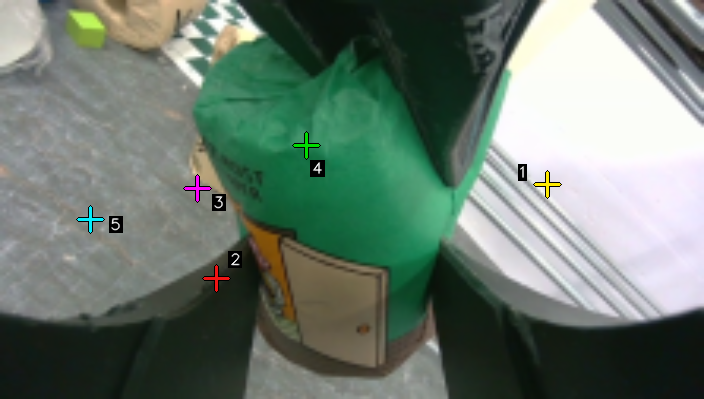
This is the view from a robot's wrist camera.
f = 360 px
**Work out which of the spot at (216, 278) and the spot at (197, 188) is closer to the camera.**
the spot at (216, 278)

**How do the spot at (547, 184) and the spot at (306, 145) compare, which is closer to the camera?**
the spot at (306, 145)

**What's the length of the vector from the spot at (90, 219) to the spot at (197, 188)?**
0.100m

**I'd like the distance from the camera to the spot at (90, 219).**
0.283m

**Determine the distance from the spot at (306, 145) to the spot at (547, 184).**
0.665m

